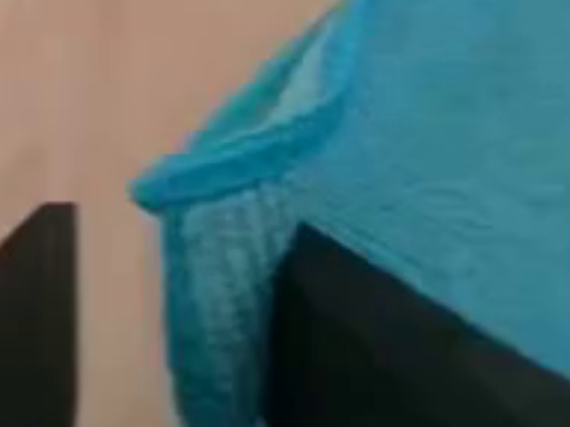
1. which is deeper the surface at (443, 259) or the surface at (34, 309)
The surface at (443, 259) is more distant.
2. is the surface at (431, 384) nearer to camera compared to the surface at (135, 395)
yes
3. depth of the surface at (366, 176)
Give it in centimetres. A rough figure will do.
16 centimeters.
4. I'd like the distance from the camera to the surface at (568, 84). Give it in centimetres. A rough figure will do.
Looks like 16 centimeters.
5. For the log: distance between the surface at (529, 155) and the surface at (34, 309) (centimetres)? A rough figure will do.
Looks like 10 centimeters.
